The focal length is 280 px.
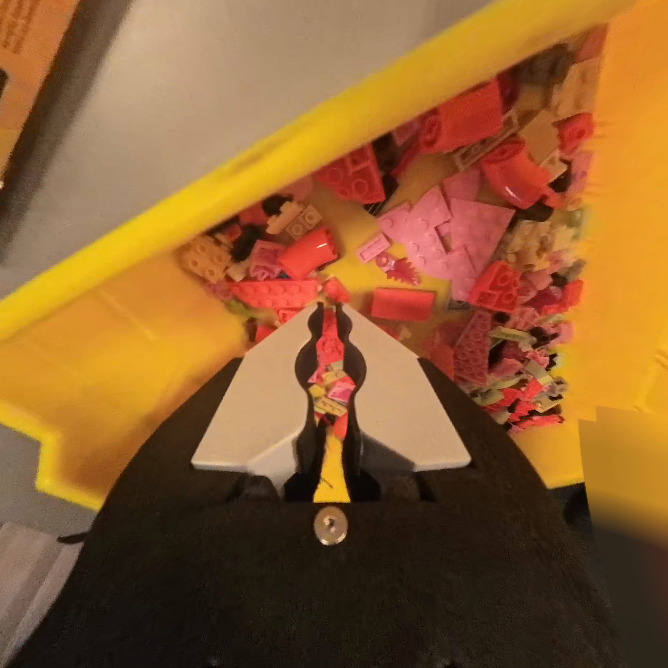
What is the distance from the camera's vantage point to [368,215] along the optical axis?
0.131 m

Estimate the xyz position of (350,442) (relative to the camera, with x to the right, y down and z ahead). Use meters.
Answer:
(0.013, 0.086, 0.222)

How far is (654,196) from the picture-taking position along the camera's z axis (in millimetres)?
104

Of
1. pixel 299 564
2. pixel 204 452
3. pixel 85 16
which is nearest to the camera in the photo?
pixel 299 564

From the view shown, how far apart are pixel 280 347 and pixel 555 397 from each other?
0.232m

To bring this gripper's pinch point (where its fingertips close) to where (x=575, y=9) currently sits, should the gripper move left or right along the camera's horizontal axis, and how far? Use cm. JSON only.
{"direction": "right", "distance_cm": 2.1}

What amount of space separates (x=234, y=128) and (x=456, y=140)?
3.35 inches

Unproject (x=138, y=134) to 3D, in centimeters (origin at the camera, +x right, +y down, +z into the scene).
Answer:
(-7.6, -7.8, 10.9)

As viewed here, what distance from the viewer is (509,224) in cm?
13.6

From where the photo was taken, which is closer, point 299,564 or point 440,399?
point 299,564

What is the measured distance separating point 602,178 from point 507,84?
0.195 ft

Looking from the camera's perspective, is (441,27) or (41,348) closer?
(41,348)

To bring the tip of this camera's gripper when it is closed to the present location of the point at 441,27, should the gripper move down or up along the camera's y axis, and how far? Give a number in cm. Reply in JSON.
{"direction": "up", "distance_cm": 9.0}

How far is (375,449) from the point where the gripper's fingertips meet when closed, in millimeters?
95

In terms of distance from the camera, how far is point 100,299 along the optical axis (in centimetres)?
9.3

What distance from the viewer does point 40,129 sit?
10.6 cm

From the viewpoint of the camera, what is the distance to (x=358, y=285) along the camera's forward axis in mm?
152

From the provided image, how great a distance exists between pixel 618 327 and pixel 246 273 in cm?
19.3

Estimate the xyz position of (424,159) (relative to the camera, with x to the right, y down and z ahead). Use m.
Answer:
(0.039, -0.074, 0.119)

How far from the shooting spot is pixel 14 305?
3.9 centimetres

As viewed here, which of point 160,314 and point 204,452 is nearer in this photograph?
point 204,452

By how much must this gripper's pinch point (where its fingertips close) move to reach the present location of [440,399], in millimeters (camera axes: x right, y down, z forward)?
(30, 34, -72)

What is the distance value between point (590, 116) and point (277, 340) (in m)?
0.147

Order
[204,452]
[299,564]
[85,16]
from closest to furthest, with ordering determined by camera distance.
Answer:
[299,564], [204,452], [85,16]

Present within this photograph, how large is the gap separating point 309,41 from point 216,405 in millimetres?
124

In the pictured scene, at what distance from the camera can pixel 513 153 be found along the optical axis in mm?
108

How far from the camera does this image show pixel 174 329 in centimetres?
11.9
